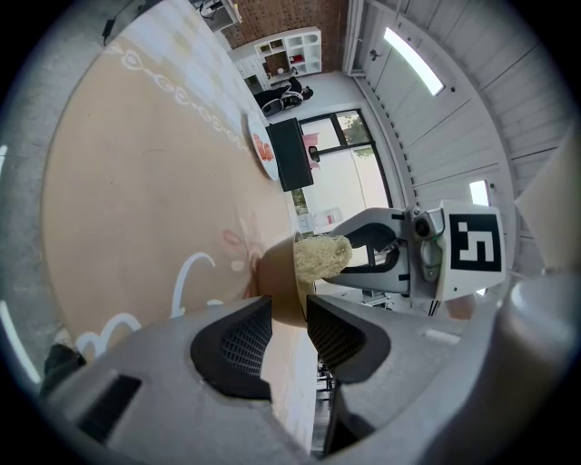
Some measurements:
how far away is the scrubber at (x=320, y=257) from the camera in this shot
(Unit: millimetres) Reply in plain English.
Looks like 124 millimeters.
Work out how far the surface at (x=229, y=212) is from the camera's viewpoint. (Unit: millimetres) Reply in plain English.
Approximately 119 millimeters.
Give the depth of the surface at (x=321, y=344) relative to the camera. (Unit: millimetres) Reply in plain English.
Approximately 89 millimeters.
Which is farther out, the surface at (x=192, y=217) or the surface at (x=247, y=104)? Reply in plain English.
Farther: the surface at (x=247, y=104)
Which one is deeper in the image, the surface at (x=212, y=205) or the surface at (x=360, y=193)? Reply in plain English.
The more distant is the surface at (x=360, y=193).
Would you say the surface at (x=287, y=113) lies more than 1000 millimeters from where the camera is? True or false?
True
